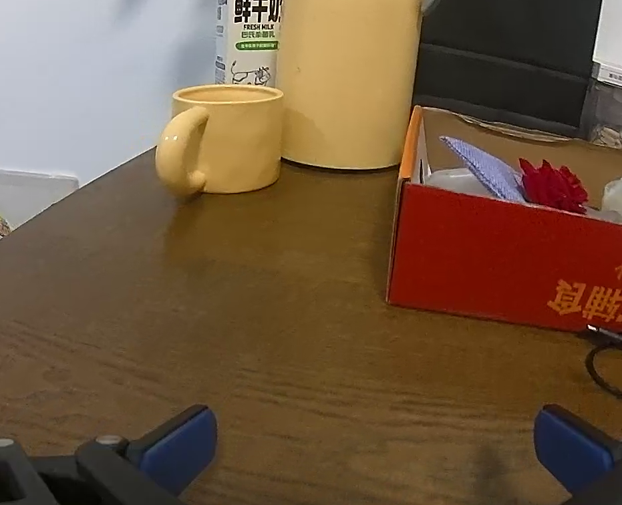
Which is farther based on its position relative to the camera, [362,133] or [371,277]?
[362,133]

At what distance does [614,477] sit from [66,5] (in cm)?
98.8

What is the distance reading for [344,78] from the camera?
438 millimetres

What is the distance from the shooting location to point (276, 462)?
173 millimetres

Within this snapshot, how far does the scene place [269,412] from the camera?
0.196m

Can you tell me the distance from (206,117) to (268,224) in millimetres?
100

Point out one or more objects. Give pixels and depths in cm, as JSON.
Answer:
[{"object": "brown wood table", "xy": [178, 321], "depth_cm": 25.0}]

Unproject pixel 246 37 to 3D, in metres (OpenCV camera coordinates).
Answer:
(-0.079, -0.245, 0.533)

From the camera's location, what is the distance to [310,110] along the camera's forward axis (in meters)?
0.455

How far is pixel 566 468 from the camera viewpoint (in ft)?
0.347

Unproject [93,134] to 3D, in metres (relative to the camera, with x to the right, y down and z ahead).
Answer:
(-0.407, -0.221, 0.850)

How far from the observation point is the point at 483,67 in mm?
537

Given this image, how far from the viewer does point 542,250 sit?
230 mm

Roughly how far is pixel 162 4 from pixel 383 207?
57.3 cm

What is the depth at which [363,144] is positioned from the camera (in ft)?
1.520

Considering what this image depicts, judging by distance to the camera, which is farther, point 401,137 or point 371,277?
point 401,137

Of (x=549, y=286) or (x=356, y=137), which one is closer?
(x=549, y=286)

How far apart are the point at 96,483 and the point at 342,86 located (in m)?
0.416
